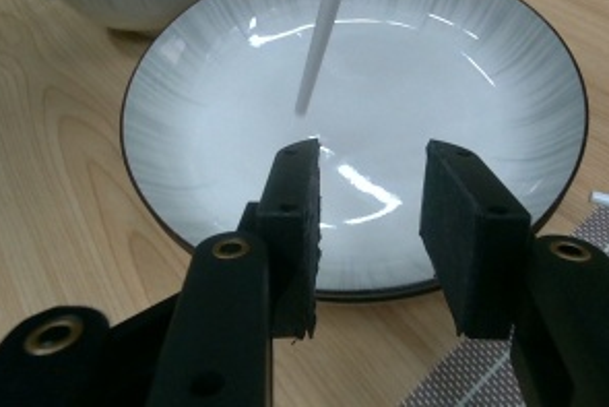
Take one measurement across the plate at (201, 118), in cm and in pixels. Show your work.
True size: about 16.9 cm
Edge pixels: (122, 127), (587, 127)
Size in pixels = 587 - 122 = 465 px
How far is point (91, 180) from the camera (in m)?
0.20
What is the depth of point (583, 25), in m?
0.25
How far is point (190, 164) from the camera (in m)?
0.18
